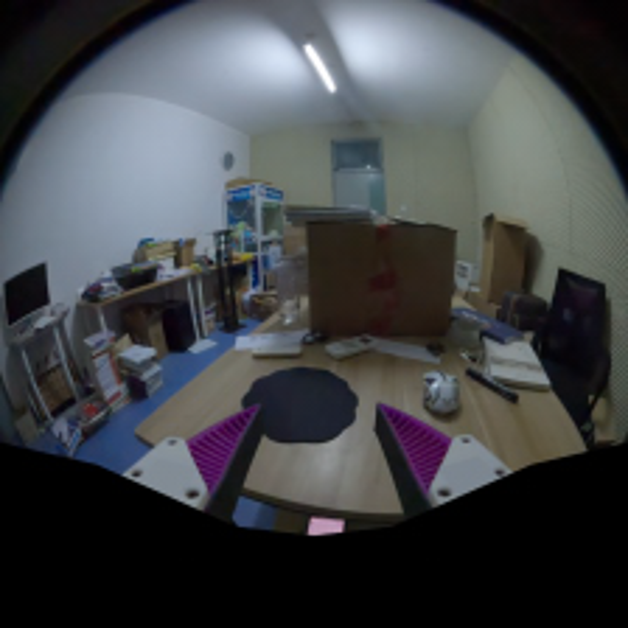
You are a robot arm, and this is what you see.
**Depth reading at the spot at column 164, row 273, in m?**
2.022 meters

**For this image, is the wooden table @ column 393, row 385 less than 0.7 meters away from the camera? True or false?**
true

**In this picture, how far from the camera is the large brown cardboard box @ column 379, row 276, in m?**
0.628 meters

**How far is the dark round mouse mat @ column 298, row 407 from where the picture was taken, in m?**
0.391 meters

